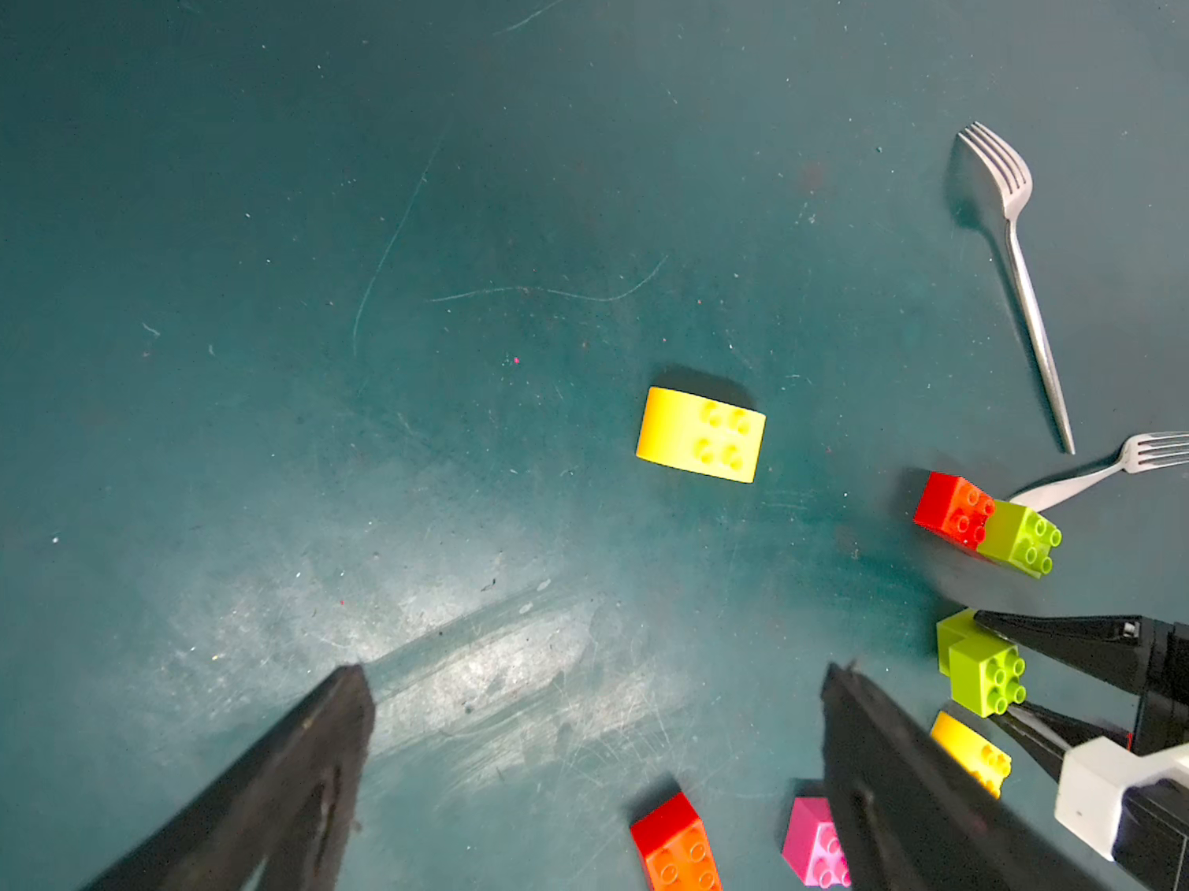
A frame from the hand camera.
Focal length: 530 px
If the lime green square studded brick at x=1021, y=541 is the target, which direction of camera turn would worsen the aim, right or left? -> left
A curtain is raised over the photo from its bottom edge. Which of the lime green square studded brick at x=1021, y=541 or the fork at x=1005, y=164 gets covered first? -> the lime green square studded brick
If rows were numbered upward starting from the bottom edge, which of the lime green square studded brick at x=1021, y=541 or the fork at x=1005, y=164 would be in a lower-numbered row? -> the lime green square studded brick
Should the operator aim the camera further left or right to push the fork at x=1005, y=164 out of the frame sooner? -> left
